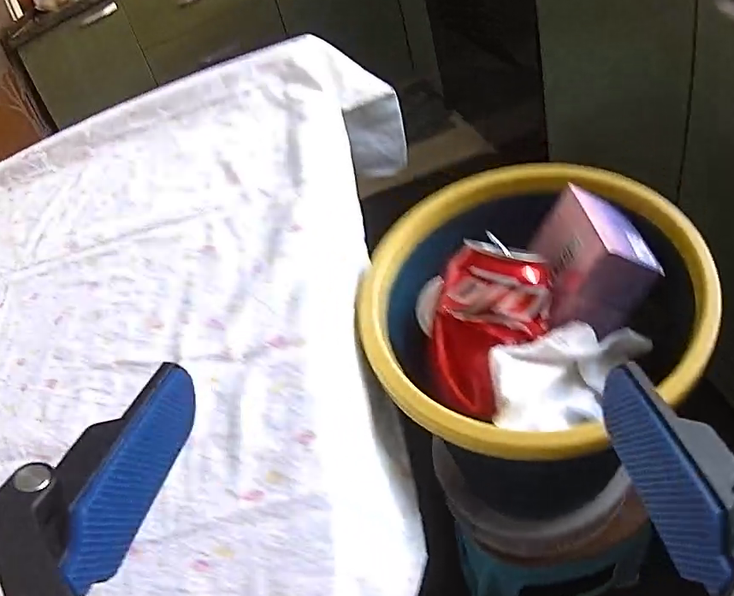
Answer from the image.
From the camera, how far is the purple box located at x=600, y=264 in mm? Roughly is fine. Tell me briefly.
Looks like 293 mm.
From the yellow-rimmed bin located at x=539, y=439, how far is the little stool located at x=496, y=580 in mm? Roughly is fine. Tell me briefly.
I'd say 431 mm.
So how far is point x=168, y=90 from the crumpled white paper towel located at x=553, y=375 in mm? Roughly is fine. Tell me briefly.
Somewhere around 481 mm.
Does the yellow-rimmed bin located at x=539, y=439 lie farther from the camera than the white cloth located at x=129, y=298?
No
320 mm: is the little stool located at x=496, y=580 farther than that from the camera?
Yes
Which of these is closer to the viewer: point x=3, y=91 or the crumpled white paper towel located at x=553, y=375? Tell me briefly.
Looks like the crumpled white paper towel located at x=553, y=375.
